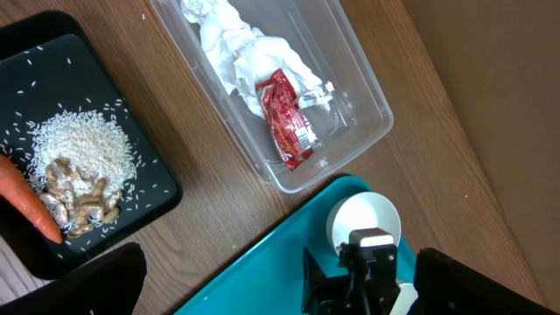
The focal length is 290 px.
Relative to the camera, the red wrapper sits at a depth of 41.4 cm.
With the gripper as reference, the carrot sits to the left.
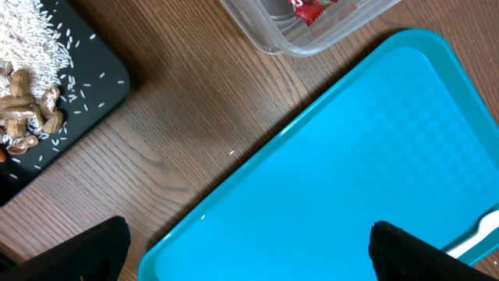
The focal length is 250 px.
Relative to the camera, the teal serving tray at (385, 154) sits at a depth of 28.0 cm.
With the gripper as reference, the black tray at (96, 61) sits to the left.
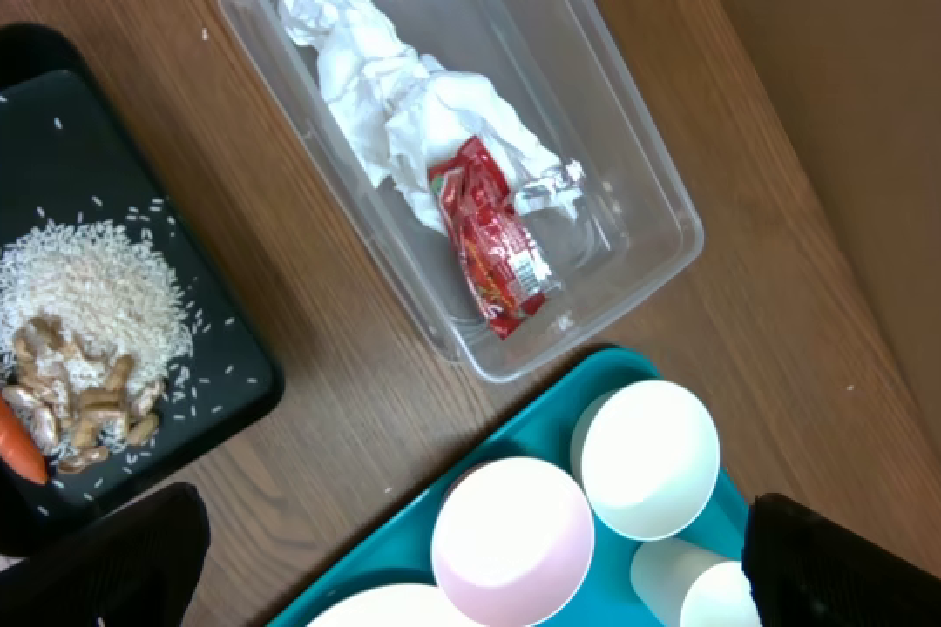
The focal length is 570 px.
Relative to the camera, the teal serving tray at (389, 559) sits at a depth of 41.4 cm.
With the gripper as reference, the red wrapper sits to the right.
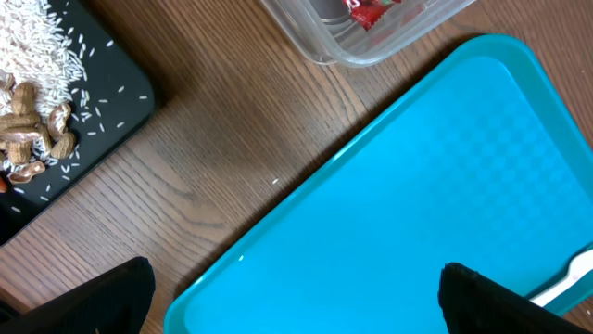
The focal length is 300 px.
Relative to the camera, the teal serving tray at (458, 184) sits at a depth of 28.0 cm.
With the gripper as reference, the teal serving tray at (458, 184) sits to the right.
